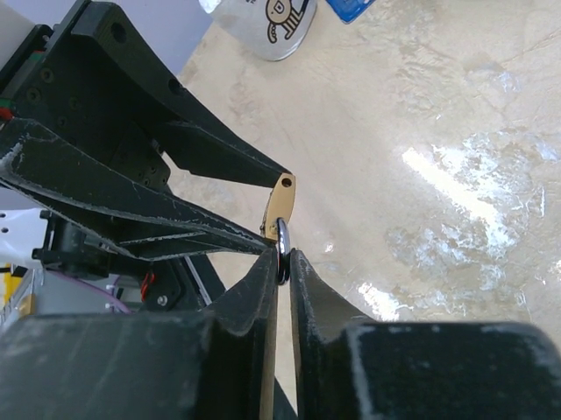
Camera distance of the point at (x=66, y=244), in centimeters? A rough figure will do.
39 centimeters

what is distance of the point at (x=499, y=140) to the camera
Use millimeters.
280 millimeters

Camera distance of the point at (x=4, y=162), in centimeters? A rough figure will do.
11 centimeters

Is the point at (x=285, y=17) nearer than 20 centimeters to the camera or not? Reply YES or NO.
NO

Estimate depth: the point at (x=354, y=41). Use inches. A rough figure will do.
16 inches

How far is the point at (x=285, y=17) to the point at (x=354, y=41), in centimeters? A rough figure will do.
9 centimeters

